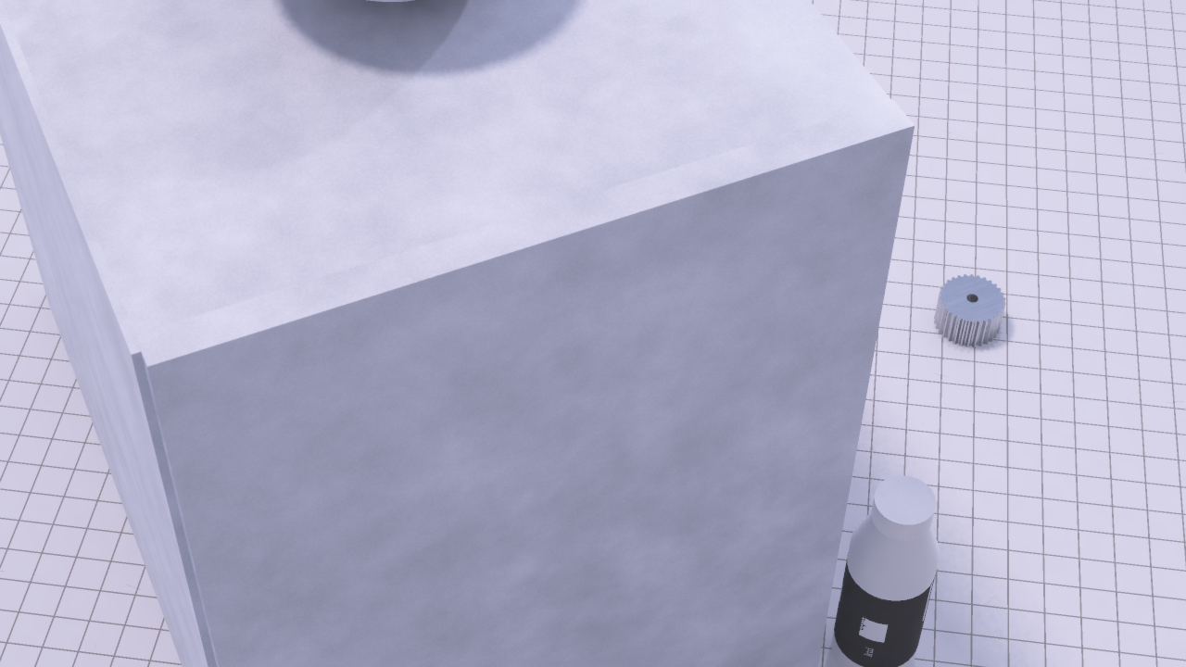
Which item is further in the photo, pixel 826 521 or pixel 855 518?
pixel 855 518

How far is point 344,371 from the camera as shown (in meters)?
0.721

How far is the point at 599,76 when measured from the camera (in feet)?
2.555

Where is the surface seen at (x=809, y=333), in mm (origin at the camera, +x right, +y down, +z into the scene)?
(90, 0, 829)

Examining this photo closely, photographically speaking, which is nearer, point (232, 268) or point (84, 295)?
point (232, 268)

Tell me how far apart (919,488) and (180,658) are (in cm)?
39.5

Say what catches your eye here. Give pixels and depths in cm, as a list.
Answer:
- gear [969, 310]: 119.8 cm

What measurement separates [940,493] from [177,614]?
44.5 centimetres

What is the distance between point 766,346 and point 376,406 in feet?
0.570

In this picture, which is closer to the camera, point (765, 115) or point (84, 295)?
point (765, 115)

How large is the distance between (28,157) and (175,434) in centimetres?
26.2

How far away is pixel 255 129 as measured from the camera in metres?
0.756

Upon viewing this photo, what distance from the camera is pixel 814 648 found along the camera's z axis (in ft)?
3.388

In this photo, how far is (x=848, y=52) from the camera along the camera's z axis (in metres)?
0.790

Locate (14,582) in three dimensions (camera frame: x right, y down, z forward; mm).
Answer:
(-316, 136, 1087)

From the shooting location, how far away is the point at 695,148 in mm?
752

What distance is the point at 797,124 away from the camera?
29.98 inches

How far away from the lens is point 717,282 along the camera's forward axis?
2.552 feet
